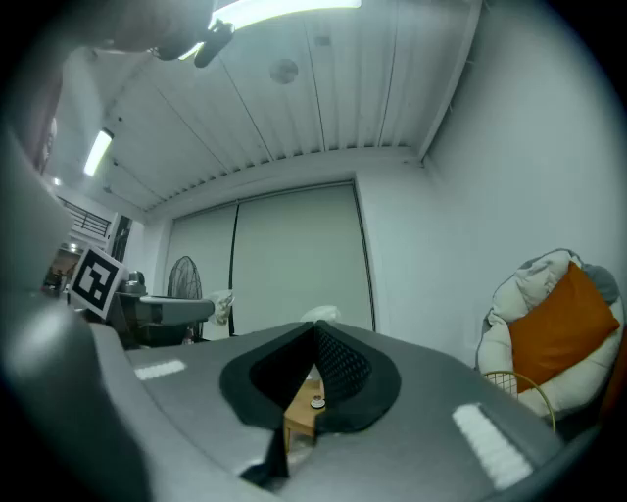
Question: Check whether the distance from the camera to the spot at pixel (381,222) exceeds 1 m. (Y/N)
Answer: Y

Question: Which is farther from the spot the photo was taken from, the spot at pixel (221,225) or the spot at pixel (339,303)?
Answer: In terms of distance to the camera, between the spot at pixel (221,225) and the spot at pixel (339,303) the larger belongs to the spot at pixel (221,225).

Question: what depth is the spot at pixel (325,225) at
Answer: Along the camera's viewing axis, the spot at pixel (325,225) is 1.80 m out.

Question: Let me check the distance from the spot at pixel (221,225) to the spot at pixel (200,221).
Answer: The distance separating the spot at pixel (221,225) and the spot at pixel (200,221) is roughly 0.62 m.

Question: Does the spot at pixel (314,122) or the spot at pixel (200,221) sit farther from the camera?
Answer: Of the spot at pixel (314,122) and the spot at pixel (200,221), the camera is farther from the spot at pixel (200,221).

Question: Estimate depth: the spot at pixel (181,207).
Answer: In camera coordinates, the spot at pixel (181,207) has a depth of 2.16 m.

Question: Could you work out the distance between the spot at pixel (314,122) and the spot at pixel (325,225)?
Answer: The 3D distance between the spot at pixel (314,122) and the spot at pixel (325,225) comes to 1.22 m.

